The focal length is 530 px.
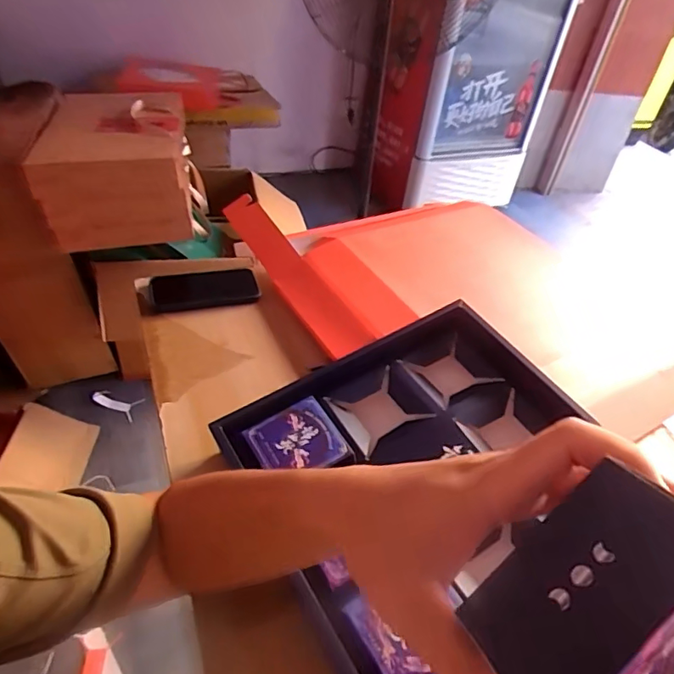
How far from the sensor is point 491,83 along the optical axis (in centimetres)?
206.8

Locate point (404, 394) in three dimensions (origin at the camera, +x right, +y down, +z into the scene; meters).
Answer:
(0.077, 0.065, 0.603)

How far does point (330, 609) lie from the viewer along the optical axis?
42.9 centimetres

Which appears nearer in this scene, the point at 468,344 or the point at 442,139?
the point at 468,344

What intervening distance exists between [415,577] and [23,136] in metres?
1.27

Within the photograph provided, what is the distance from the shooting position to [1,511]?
327mm

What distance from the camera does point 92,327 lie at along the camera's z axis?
1.41m

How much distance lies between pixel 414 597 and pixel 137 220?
3.761 feet

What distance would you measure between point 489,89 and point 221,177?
1.15 m

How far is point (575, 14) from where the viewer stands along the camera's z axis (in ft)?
7.04

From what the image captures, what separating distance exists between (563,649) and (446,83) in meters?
2.18

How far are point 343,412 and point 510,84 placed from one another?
6.647ft

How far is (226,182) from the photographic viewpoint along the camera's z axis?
168.9 centimetres

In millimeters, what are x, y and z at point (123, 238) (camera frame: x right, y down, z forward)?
(-493, -228, 1222)

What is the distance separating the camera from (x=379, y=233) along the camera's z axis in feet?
2.80

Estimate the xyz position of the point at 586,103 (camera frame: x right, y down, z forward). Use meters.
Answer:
(1.172, -1.100, 2.492)

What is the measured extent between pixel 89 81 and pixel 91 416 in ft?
4.05

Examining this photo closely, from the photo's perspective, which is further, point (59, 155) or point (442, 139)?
point (442, 139)

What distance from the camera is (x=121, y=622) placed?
1.14 metres

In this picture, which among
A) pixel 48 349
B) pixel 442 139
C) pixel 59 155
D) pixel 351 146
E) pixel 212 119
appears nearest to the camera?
pixel 59 155

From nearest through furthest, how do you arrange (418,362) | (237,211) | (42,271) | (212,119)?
(418,362) < (237,211) < (42,271) < (212,119)

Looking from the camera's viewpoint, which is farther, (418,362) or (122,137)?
(122,137)

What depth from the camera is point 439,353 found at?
628 millimetres
